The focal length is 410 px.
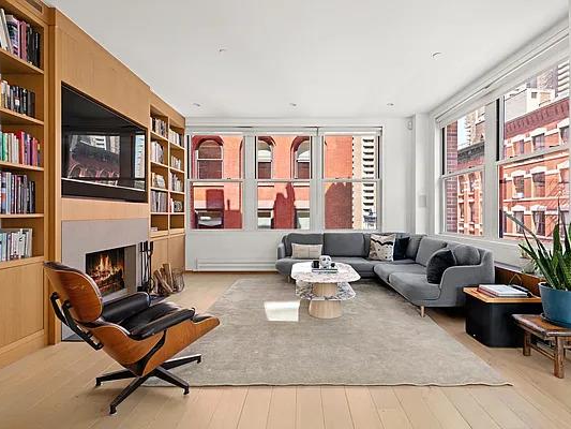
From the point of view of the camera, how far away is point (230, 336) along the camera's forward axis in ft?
12.3

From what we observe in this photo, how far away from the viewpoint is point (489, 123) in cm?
519

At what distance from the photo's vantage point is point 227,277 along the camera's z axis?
7.23m

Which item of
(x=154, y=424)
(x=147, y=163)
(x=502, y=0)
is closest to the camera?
(x=154, y=424)

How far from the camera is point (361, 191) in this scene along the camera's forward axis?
778 centimetres

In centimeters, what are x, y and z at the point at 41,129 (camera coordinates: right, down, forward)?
(-206, -72, 353)

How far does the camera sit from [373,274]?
624cm

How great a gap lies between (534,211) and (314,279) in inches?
97.3

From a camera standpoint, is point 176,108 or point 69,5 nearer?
point 69,5

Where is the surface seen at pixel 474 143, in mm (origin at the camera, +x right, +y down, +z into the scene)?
(2685, -1014, 5783)

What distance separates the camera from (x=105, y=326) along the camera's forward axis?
228 cm

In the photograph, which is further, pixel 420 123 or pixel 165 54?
pixel 420 123

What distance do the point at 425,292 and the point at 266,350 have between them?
191 cm

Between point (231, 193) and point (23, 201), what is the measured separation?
182 inches

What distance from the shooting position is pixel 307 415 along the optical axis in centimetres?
230

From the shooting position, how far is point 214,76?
17.3 feet

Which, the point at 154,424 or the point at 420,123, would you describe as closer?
the point at 154,424

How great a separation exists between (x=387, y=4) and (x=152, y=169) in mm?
4377

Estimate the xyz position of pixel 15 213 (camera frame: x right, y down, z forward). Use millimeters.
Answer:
(-2095, -4, 3255)

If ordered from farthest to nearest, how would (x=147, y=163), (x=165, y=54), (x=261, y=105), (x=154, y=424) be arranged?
1. (x=261, y=105)
2. (x=147, y=163)
3. (x=165, y=54)
4. (x=154, y=424)

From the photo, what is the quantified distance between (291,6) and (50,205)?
2.64 m

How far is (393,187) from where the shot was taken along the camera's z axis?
7557 millimetres

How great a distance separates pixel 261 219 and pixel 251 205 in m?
0.33
